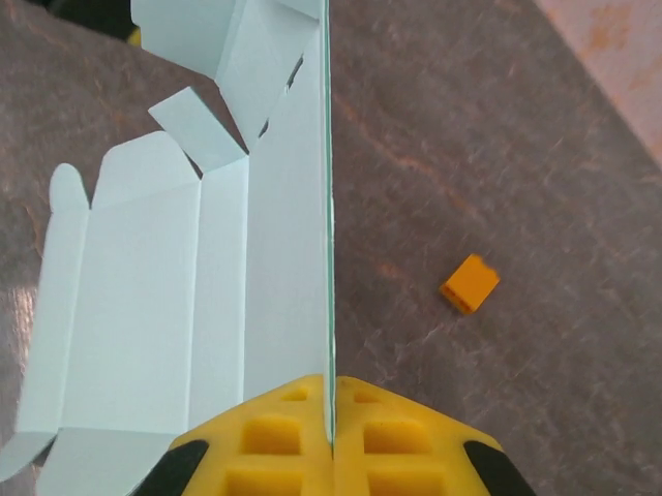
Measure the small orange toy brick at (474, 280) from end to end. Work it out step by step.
Physical size ≈ 4.4 cm
Endpoints: (453, 304), (488, 266)
Size in pixels = √((488 − 453)² + (304 − 266)²) = 52 px
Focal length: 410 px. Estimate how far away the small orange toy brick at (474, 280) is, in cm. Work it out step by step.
Depth = focal length × physical size / size in pixels = 410 × 4.4 / 52 = 34.7 cm
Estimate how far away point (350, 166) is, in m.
0.37
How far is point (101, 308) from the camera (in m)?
0.23
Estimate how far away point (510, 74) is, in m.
0.45
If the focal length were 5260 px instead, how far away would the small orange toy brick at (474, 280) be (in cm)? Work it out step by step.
Depth = focal length × physical size / size in pixels = 5260 × 4.4 / 52 = 445.1 cm
